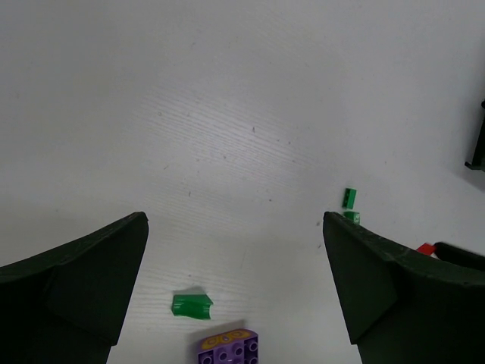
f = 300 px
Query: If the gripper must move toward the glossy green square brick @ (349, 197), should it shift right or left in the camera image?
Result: right
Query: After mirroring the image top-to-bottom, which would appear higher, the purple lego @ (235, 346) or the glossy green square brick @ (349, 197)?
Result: the purple lego
